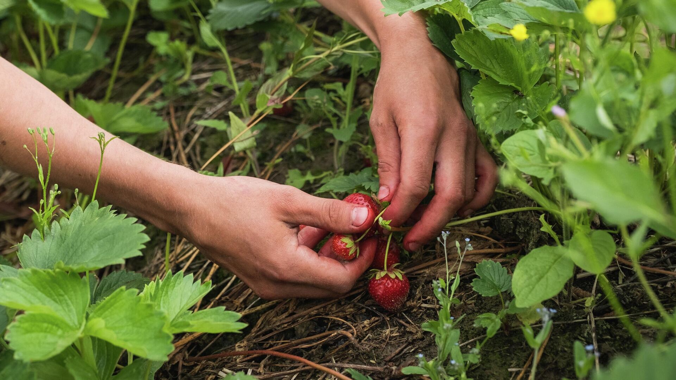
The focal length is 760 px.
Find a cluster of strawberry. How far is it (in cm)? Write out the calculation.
Pixel: (382, 263)
Edge pixels: (346, 197), (398, 309)
Size in pixels = √((398 - 346)² + (309 - 197)²) = 123 px
Actual size ≈ 8.9 cm
Distance = focal length · actual size / size in pixels = 760 · 8.9 / 123 = 55.0 cm
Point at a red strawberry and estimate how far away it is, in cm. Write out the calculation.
Pixel: (365, 203)
Edge pixels: (356, 192), (375, 233)
Size in pixels = √((375 - 356)² + (233 - 192)²) = 45 px
Actual size ≈ 3.2 cm
Distance = focal length · actual size / size in pixels = 760 · 3.2 / 45 = 54.0 cm
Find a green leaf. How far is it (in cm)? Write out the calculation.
Pixel: (84, 241)
Edge pixels: (18, 253), (143, 229)
Size in pixels = √((143 - 18)² + (253 - 229)²) = 127 px
Actual size ≈ 8.1 cm
Distance = focal length · actual size / size in pixels = 760 · 8.1 / 127 = 48.5 cm
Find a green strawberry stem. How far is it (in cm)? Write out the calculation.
Pixel: (480, 217)
Edge pixels: (389, 230), (557, 211)
Size in pixels = √((557 - 389)² + (230 - 211)²) = 169 px
Actual size ≈ 12.3 cm
Distance = focal length · actual size / size in pixels = 760 · 12.3 / 169 = 55.3 cm
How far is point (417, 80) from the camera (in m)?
0.548
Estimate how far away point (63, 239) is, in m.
0.495
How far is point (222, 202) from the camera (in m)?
0.544
